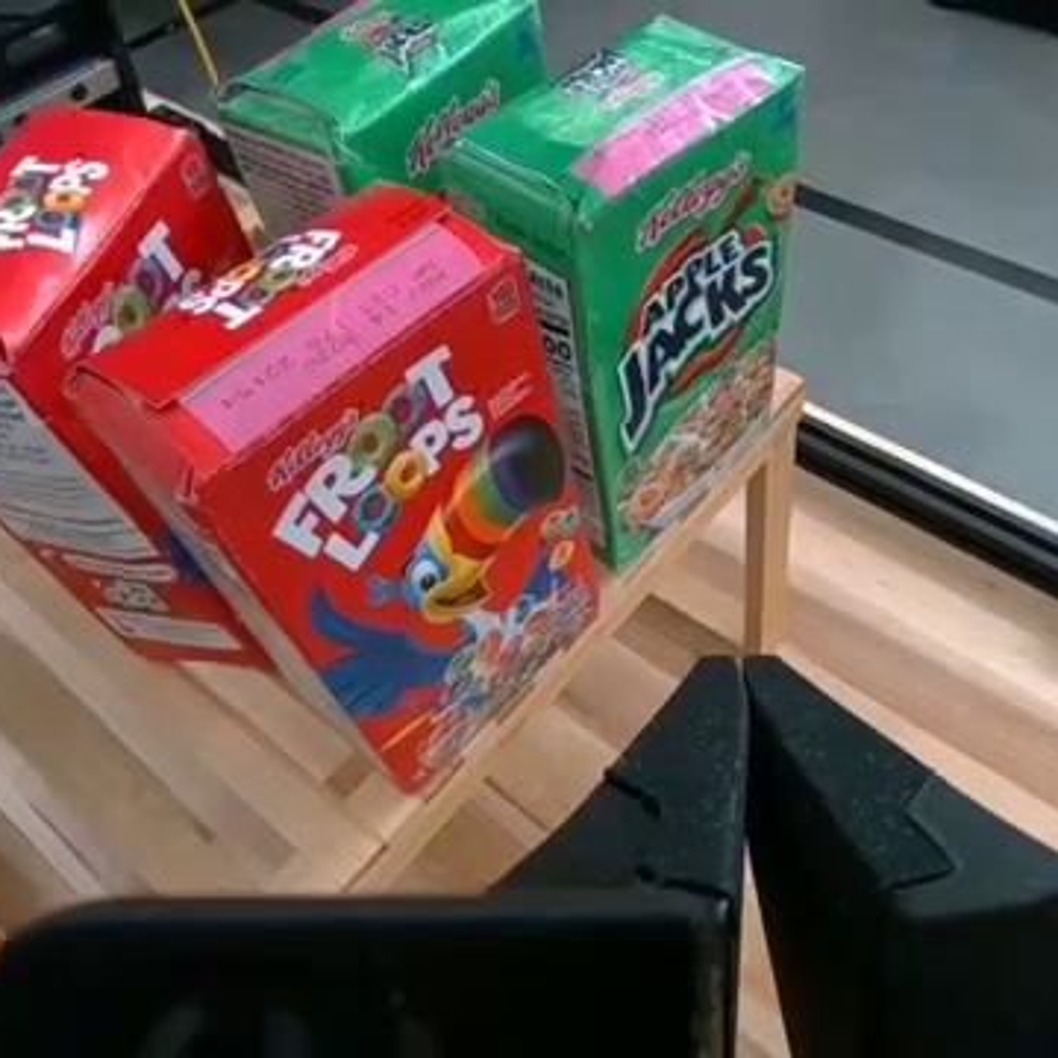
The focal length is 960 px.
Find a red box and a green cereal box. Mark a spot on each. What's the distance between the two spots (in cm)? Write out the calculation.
Red box: pixel (324, 409), depth ≈ 15.6 cm
Green cereal box: pixel (342, 116), depth ≈ 20.2 cm
Offset in the image plane ≈ 7.0 cm
Depth offset = 20.2 − 15.6 = 4.6 cm
Distance = √(offset in the image plane² + depth offset²) = √(7.0² + 4.6²) = 8.4 cm
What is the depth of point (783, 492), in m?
0.358
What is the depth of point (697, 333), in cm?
23.6
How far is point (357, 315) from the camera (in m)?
0.158
